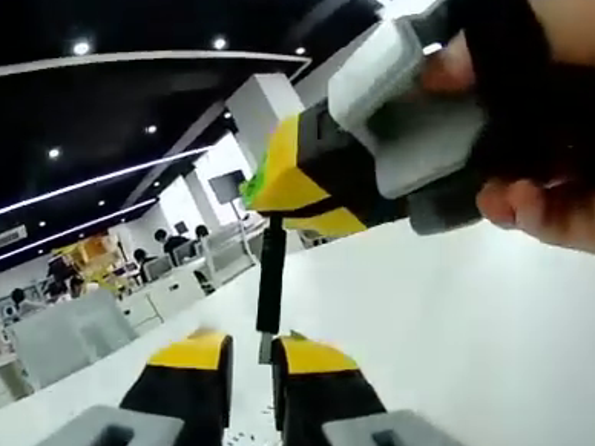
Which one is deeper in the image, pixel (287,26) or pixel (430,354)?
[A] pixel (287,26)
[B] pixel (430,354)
[A]

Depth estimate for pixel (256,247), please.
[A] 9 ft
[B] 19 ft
[A]

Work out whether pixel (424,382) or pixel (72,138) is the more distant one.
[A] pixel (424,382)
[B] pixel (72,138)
[B]

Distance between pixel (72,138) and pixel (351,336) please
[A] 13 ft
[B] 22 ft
[A]

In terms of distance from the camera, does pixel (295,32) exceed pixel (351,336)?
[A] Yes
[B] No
[A]

